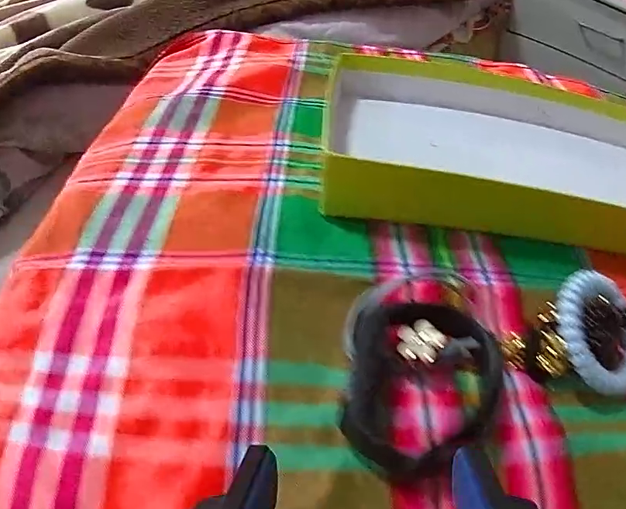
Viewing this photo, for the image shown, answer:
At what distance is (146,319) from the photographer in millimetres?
178

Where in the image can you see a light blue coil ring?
(599, 335)

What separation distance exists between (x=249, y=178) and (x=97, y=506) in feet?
0.576

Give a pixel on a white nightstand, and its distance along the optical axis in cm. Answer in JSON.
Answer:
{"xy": [602, 32], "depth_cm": 75.5}

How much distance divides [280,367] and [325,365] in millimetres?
17

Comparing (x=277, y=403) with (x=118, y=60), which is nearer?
(x=277, y=403)

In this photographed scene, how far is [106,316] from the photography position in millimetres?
178

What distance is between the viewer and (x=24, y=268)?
0.198m

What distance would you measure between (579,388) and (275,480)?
12.8 cm

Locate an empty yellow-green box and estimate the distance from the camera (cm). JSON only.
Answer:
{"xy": [493, 202], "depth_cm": 21.3}

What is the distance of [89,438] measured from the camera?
0.464ft

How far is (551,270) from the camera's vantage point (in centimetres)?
21.3

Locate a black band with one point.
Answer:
(419, 394)

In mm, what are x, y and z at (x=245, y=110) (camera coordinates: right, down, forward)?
(-46, -97, 309)

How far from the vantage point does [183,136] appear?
0.922ft

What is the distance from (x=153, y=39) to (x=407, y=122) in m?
0.333

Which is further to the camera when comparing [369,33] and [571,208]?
[369,33]

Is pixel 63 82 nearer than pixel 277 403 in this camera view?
No

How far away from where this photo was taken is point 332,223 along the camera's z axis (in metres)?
0.227

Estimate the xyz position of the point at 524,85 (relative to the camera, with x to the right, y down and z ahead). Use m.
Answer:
(0.152, -0.131, 0.315)

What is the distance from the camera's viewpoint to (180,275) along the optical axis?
19.4cm
